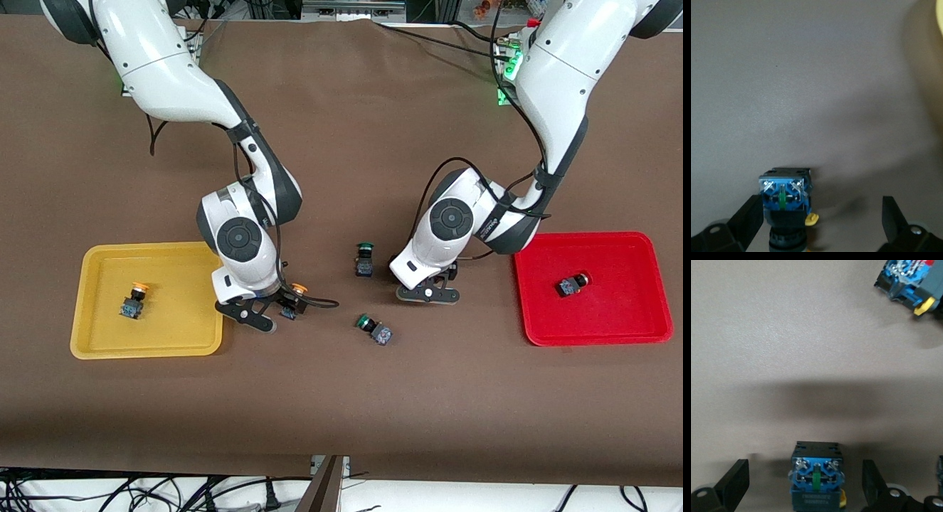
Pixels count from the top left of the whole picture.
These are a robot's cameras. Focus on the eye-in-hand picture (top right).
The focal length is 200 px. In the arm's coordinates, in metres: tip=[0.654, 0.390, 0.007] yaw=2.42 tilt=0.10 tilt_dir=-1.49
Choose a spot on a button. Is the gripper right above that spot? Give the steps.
Button: at (784, 202)
Spot straight below the gripper: (826, 196)
Gap right in the picture ≈ -0.027 m
Gap up in the picture ≈ 0.006 m, ignoring height (the point only appears below the landing spot because of the viewpoint)
Picture right, in the arm's axes = (cos(yaw), sin(yaw)) = (cos(2.42), sin(2.42)) = (-0.751, 0.661)
Picture up, in the arm's axes = (-sin(yaw), cos(yaw)) = (-0.661, -0.751)
Move = gap right × picture right + gap up × picture up = -0.027 × (-0.751, 0.661) + 0.006 × (-0.661, -0.751) = (0.016, -0.022) m
Goal = tip + move = (0.654, 0.390) + (0.016, -0.022) = (0.670, 0.368) m
Length of the move = √(0.016² + (-0.022)²) = 0.027 m
Lined up (within 0.02 m)? 0.027 ≥ 0.02, so no
